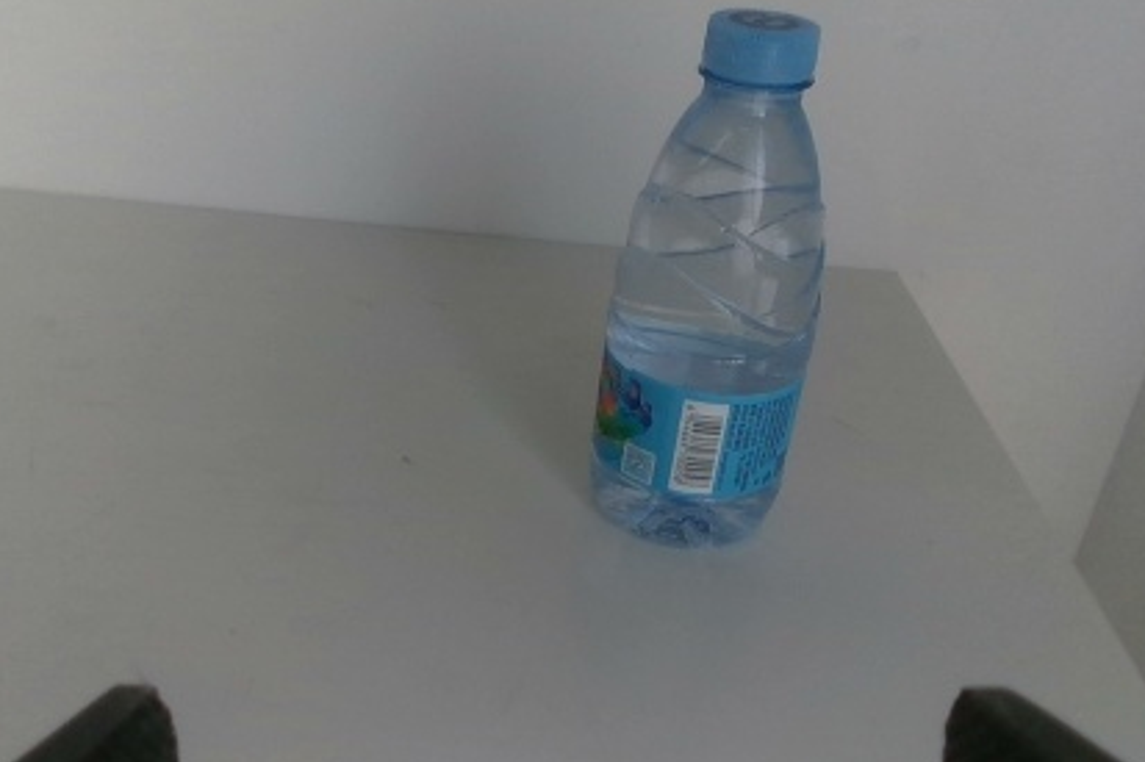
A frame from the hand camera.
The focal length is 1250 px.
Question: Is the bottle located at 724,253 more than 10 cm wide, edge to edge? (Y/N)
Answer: N

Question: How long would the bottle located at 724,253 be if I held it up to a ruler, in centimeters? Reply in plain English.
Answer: The real-world length of the bottle located at 724,253 comes to approximately 16.6 cm.

